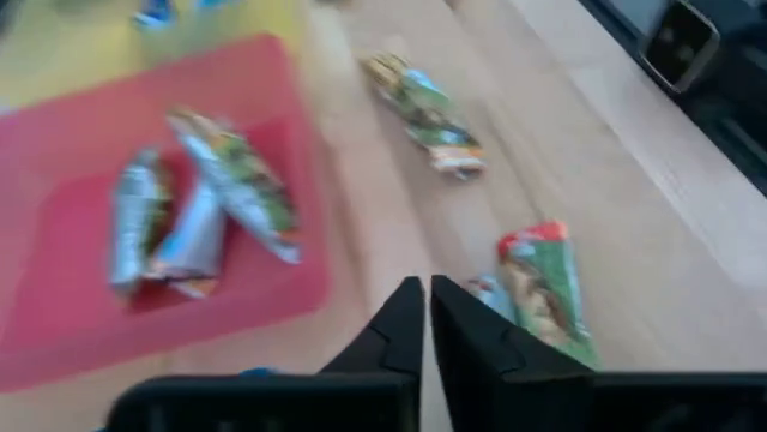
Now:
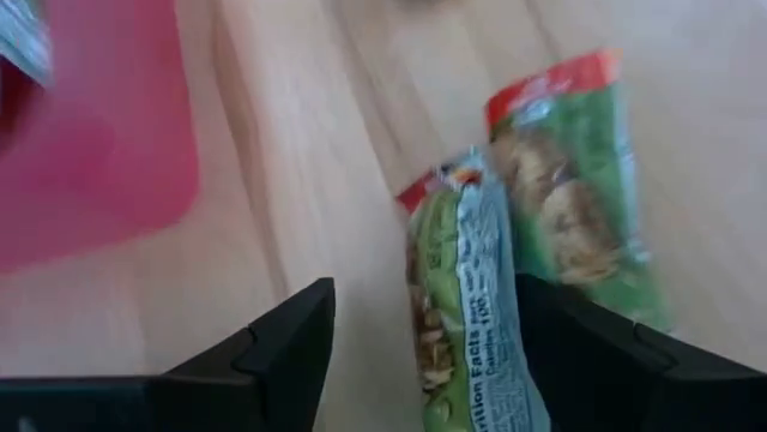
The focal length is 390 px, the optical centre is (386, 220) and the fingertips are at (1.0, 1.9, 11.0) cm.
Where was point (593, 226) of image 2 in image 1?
[556, 314]
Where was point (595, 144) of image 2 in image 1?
[555, 271]
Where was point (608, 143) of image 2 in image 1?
[562, 270]
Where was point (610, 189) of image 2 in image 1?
[566, 295]
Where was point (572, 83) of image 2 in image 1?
[543, 239]
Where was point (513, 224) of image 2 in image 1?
[515, 311]
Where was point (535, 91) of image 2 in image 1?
[523, 242]
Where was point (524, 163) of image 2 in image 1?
[518, 278]
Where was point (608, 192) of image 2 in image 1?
[564, 297]
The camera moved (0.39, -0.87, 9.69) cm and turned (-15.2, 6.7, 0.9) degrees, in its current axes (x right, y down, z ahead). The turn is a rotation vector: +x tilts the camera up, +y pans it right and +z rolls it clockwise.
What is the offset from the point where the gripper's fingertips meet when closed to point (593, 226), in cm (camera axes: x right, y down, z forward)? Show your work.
Same point in image 1: (556, 314)
Lens distortion: small
Without the rotation = (556, 314) rotated by (15.2, -6.7, -0.9) degrees = (501, 205)
Shift in x = 501 - 593 = -92 px
Pixels from centre = 501 - 386 = 115 px
Depth = (focal length * move right - pixels from centre * move ahead) / shift = (390 * 0.39 - 115 * 9.69) / (-92) = (152.1 - 1114.35) / (-92) = -962.25 / (-92) = 10.5 cm
Right of the camera = (x - centre x) * depth / focal length = (593 - 386) * 10.5 / 390 = 5.6 cm
Down from the camera = (y - centre y) * depth / focal length = (226 - 220) * 10.5 / 390 = 0.2 cm
Offset = (right, down, depth) - fingertips = (5.6, 0.2, 10.5) - (1.0, 1.9, 11.0) = (4.6, -1.7, -0.5) cm
Would the fingertips close on that exact spot? no
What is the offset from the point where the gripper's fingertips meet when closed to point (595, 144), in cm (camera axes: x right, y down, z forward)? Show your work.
Same point in image 1: (555, 271)
Lens distortion: small
Without the rotation = (555, 271) rotated by (15.2, -6.7, -0.9) degrees = (503, 165)
Shift in x = 503 - 595 = -92 px
Pixels from centre = 503 - 386 = 117 px
Depth = (focal length * move right - pixels from centre * move ahead) / shift = (390 * 0.39 - 117 * 9.69) / (-92) = (152.1 - 1133.73) / (-92) = -981.63 / (-92) = 10.7 cm
Right of the camera = (x - centre x) * depth / focal length = (595 - 386) * 10.7 / 390 = 5.7 cm
Down from the camera = (y - centre y) * depth / focal length = (144 - 220) * 10.7 / 390 = -2.1 cm
Offset = (right, down, depth) - fingertips = (5.7, -2.1, 10.7) - (1.0, 1.9, 11.0) = (4.7, -4.0, -0.3) cm
Would the fingertips close on that exact spot? no
